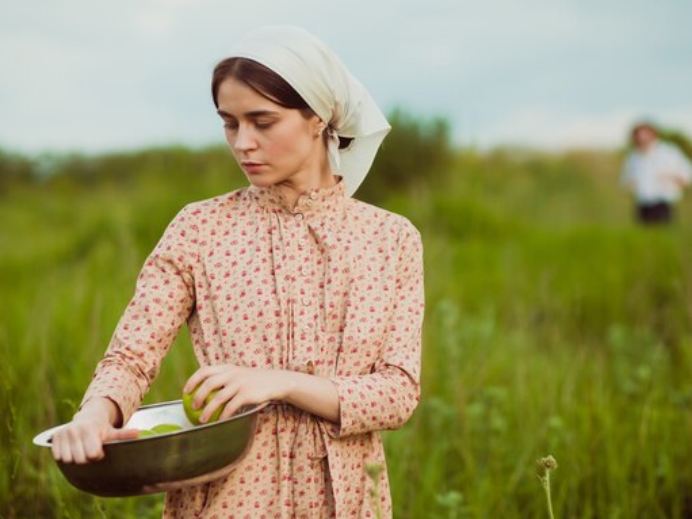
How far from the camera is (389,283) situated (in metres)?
1.81

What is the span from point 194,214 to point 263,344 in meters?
0.34

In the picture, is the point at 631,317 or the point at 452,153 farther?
the point at 452,153

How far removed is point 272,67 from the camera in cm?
170

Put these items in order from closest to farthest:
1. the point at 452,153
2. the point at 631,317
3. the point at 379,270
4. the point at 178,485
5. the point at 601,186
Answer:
the point at 178,485
the point at 379,270
the point at 631,317
the point at 452,153
the point at 601,186

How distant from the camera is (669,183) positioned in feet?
31.8

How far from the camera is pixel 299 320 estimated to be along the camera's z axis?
1747mm

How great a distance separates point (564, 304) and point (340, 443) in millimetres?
4818

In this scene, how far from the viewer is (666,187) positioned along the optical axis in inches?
383

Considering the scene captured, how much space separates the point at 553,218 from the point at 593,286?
242 inches

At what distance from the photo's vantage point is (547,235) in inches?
331

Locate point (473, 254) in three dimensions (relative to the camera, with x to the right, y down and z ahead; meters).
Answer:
(1.26, -0.05, 8.03)

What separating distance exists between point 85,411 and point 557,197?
15565 millimetres

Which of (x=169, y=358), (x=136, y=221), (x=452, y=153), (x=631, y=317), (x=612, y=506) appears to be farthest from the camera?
(x=452, y=153)

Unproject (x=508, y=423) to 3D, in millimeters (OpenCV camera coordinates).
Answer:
(763, 769, 3803)

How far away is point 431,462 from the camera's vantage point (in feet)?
10.6

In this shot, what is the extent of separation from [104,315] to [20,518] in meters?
1.33

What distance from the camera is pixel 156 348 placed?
174cm

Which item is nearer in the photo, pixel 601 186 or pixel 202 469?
pixel 202 469

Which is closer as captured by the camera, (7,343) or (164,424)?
(164,424)

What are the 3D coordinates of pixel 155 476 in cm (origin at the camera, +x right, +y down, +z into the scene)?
(-33, 37, 141)

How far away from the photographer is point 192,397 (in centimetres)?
155

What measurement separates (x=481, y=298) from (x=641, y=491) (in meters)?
3.72
